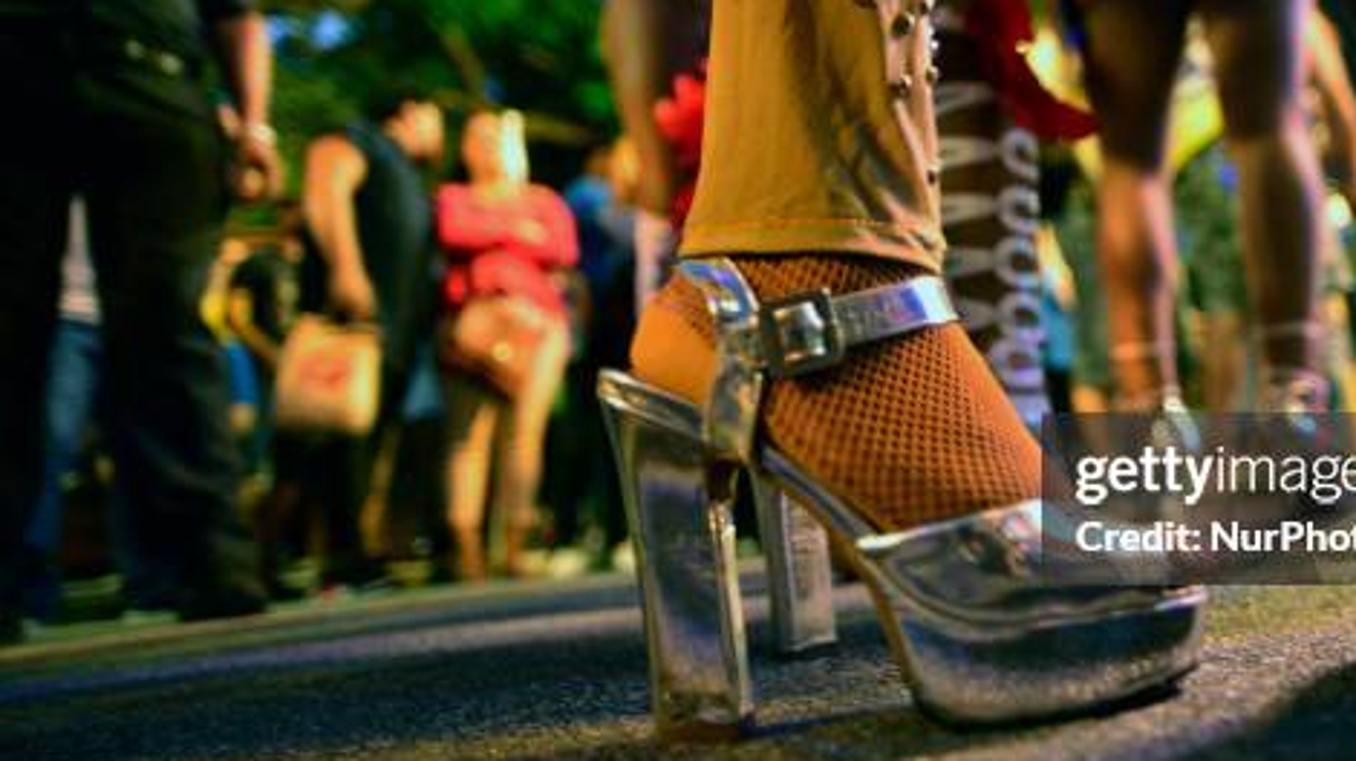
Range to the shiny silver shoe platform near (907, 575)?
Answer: Around 79.3 cm.
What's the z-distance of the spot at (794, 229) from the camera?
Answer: The spot at (794, 229) sits about 83.4 cm away.
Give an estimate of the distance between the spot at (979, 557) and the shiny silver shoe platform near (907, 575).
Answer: Around 2.7 cm, point to point.
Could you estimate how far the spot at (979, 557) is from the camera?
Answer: 79.0 cm from the camera.
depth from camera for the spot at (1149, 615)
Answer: The spot at (1149, 615) sits about 79.6 cm away.
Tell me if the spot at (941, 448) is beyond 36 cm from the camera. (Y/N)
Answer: Y
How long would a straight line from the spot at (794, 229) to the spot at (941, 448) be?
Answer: 10.3 cm or so.
